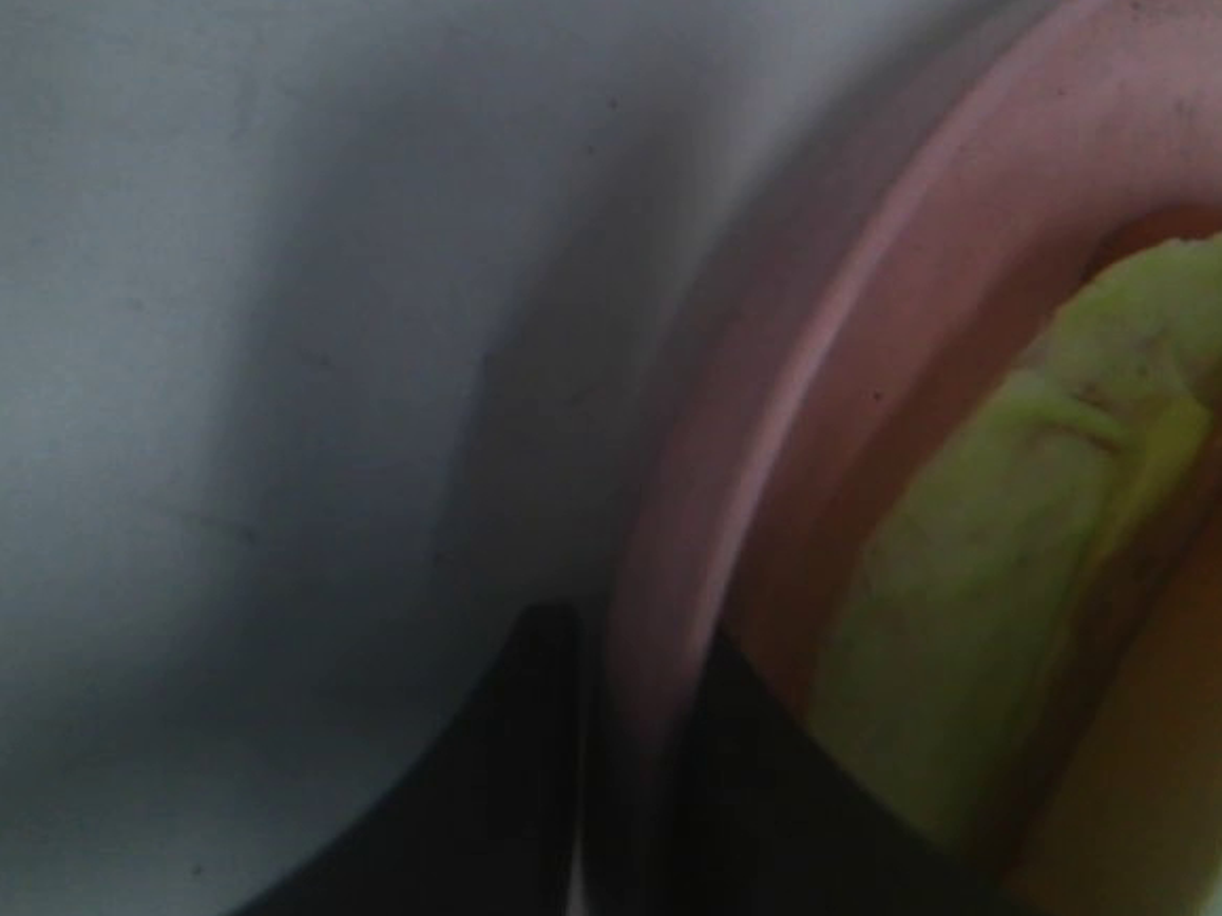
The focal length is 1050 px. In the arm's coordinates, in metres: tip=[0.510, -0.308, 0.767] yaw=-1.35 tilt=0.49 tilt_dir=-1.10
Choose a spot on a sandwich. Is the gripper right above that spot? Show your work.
Sandwich: at (986, 600)
Going straight down, the gripper lands at: (585, 661)
Error right in the image ≈ 0.040 m
Error up in the image ≈ 0.009 m
Image right, in the arm's axes = (cos(yaw), sin(yaw)) = (cos(-1.35), sin(-1.35)) = (0.219, -0.976)
Image up, in the arm's axes = (-sin(yaw), cos(yaw)) = (0.976, 0.219)
Move = error right × image right + error up × image up = 0.040 × (0.219, -0.976) + 0.009 × (0.976, 0.219) = (0.018, -0.037) m
Goal = tip + move = (0.510, -0.308) + (0.018, -0.037) = (0.528, -0.345) m
Length of the move = √(0.018² + (-0.037)²) = 0.041 m
Lined up (within 0.02 m)? 0.041 ≥ 0.02, so no
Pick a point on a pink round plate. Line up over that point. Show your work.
Pink round plate: at (860, 347)
Going straight down, the gripper lands at: (585, 661)
Error right in the image ≈ 0.030 m
Error up in the image ≈ 0.037 m
Image right, in the arm's axes = (cos(yaw), sin(yaw)) = (cos(-1.35), sin(-1.35)) = (0.219, -0.976)
Image up, in the arm's axes = (-sin(yaw), cos(yaw)) = (0.976, 0.219)
Move = error right × image right + error up × image up = 0.030 × (0.219, -0.976) + 0.037 × (0.976, 0.219) = (0.043, -0.021) m
Goal = tip + move = (0.510, -0.308) + (0.043, -0.021) = (0.553, -0.329) m
Length of the move = √(0.043² + (-0.021)²) = 0.048 m
Lined up before moving (within 0.02 m)? 0.048 ≥ 0.02, so no
